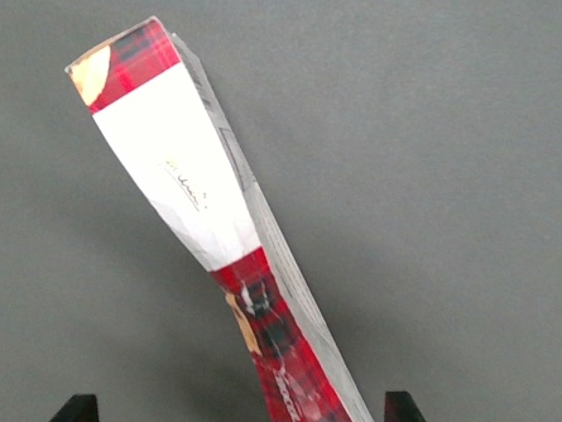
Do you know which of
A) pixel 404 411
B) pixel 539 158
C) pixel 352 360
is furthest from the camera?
pixel 352 360

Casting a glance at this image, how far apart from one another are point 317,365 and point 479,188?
0.136m

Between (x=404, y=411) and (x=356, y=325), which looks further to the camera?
(x=356, y=325)

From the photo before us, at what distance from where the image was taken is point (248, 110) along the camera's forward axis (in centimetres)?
26.6

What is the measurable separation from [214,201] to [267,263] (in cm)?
3.2

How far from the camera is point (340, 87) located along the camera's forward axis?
26.1cm

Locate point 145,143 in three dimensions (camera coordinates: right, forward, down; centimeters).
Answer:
(-4.9, 17.8, -2.4)

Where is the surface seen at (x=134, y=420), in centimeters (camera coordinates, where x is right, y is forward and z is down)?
(-9.2, 29.7, 13.1)

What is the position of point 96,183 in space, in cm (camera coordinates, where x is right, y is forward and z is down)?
(-10.4, 27.7, -1.5)

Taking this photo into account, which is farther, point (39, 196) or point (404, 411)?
point (39, 196)

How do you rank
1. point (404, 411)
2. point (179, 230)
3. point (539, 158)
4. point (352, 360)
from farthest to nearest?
point (352, 360)
point (539, 158)
point (179, 230)
point (404, 411)

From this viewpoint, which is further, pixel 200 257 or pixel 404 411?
pixel 200 257

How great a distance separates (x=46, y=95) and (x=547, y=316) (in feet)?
0.999

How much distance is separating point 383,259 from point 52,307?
0.198 metres

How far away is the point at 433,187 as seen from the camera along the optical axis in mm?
266

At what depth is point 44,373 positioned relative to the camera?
296 millimetres

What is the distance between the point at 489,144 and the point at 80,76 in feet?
0.658

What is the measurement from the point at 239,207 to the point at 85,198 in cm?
13.3

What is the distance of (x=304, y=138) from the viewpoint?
0.266m

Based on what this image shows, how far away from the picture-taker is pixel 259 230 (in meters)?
0.202

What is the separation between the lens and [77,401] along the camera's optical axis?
0.449 feet

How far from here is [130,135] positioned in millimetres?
177

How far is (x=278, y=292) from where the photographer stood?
0.630 feet
